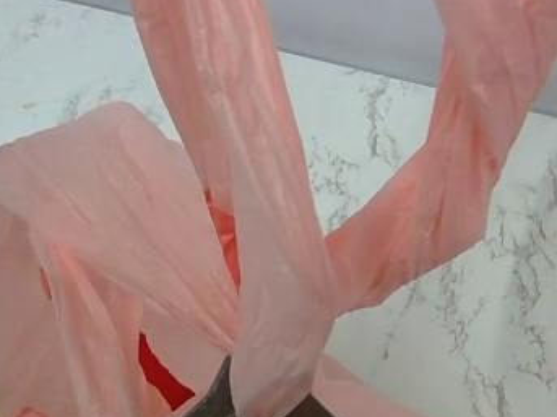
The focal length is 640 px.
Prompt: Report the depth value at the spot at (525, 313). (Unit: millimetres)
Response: 420 millimetres or so.

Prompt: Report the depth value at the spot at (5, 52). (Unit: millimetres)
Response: 680 millimetres or so.

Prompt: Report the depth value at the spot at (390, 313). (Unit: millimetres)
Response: 430 millimetres or so.

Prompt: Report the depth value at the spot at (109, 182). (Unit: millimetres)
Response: 153 millimetres or so.

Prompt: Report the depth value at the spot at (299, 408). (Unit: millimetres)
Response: 101 millimetres or so.

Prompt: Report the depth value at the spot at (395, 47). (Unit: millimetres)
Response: 599 millimetres or so.

